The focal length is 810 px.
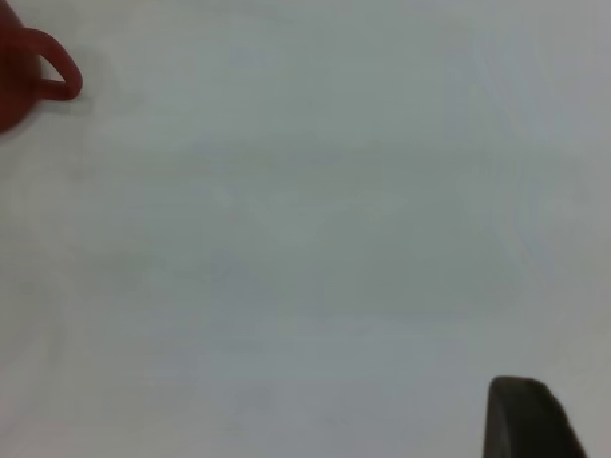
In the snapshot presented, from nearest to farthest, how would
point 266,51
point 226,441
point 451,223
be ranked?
1. point 226,441
2. point 451,223
3. point 266,51

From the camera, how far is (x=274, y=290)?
1.671 ft

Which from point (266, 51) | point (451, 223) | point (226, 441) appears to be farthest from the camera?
point (266, 51)

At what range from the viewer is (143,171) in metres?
0.550

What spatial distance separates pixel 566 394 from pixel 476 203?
0.434 feet

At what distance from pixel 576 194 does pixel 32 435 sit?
0.369 m

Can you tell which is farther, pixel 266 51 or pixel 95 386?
pixel 266 51

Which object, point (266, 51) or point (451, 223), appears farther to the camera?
point (266, 51)

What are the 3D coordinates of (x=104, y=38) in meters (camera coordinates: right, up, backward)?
(-0.149, 0.143, -0.602)

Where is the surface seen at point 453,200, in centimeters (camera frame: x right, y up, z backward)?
(9.8, 1.9, -53.8)

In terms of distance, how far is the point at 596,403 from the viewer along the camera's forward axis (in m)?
0.475

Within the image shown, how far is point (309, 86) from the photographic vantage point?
0.581 metres

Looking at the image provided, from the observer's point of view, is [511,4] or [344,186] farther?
[511,4]

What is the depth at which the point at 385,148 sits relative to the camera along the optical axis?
55.7cm

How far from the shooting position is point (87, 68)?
0.589 metres

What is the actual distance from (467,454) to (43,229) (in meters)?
0.298

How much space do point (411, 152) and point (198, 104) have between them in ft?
0.504

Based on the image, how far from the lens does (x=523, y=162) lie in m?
0.551

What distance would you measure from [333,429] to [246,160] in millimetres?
191

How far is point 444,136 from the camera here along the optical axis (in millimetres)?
561

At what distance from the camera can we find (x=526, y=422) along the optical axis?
0.108 m

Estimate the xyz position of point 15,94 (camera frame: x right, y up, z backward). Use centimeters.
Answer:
(-19.4, 9.0, -54.1)

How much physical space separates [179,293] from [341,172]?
136 millimetres
